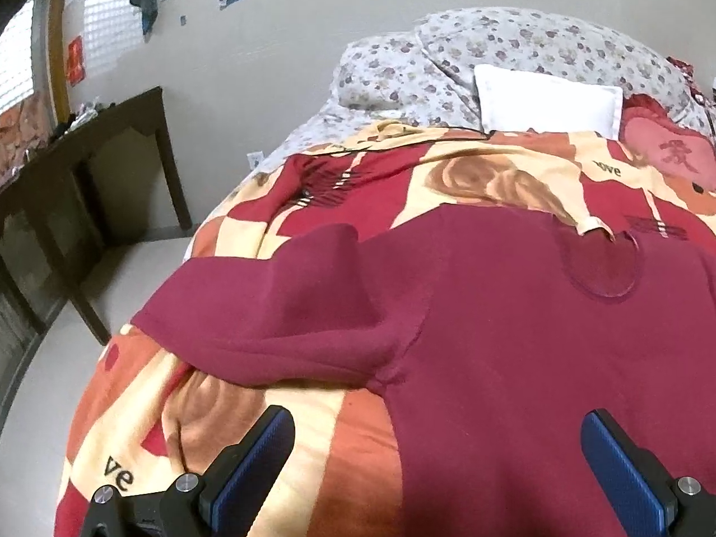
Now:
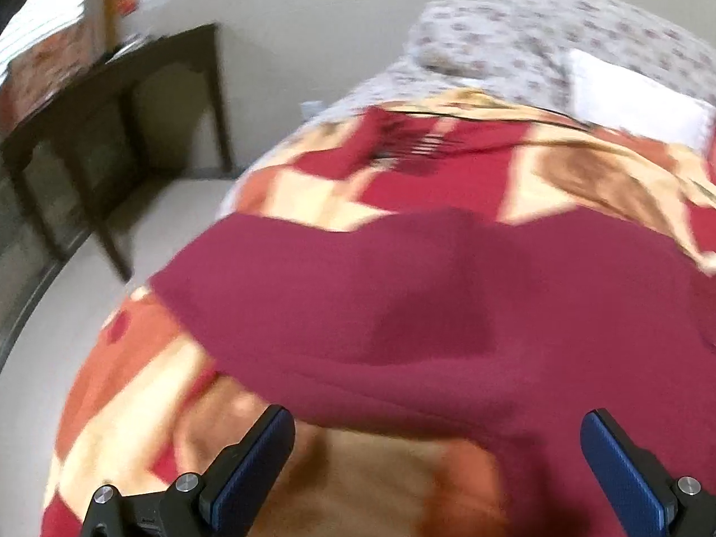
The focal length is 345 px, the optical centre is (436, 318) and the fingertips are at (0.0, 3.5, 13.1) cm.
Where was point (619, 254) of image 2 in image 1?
[482, 234]
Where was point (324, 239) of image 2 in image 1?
[256, 266]
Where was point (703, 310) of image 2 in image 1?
[577, 265]
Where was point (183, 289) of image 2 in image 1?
[158, 318]
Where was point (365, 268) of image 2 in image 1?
[277, 278]
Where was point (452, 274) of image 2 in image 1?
[334, 271]
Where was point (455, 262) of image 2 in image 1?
[337, 263]
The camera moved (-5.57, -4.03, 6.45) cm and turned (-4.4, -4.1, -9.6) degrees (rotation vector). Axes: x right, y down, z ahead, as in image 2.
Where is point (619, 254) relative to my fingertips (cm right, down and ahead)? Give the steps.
Same point in image 1: (482, 234)
Lens distortion: too large to triangulate
Estimated depth ≈ 22.2 cm
Right of the camera ≈ 13.2 cm
Down from the camera ≈ -4.7 cm
Offset = (right, down, depth) − fingertips = (13.2, -4.7, 22.2) − (0.0, 3.5, 13.1) = (13.2, -8.2, 9.1) cm
Would the fingertips close on that exact spot? no
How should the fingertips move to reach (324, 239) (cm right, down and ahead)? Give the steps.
Same point in image 1: (256, 266)
Lens distortion: too large to triangulate
Estimated depth ≈ 22.1 cm
Right of the camera ≈ -7.6 cm
Down from the camera ≈ -5.3 cm
Offset = (right, down, depth) − fingertips = (-7.6, -5.3, 22.1) − (0.0, 3.5, 13.1) = (-7.6, -8.8, 9.0) cm
Would the fingertips close on that exact spot? no
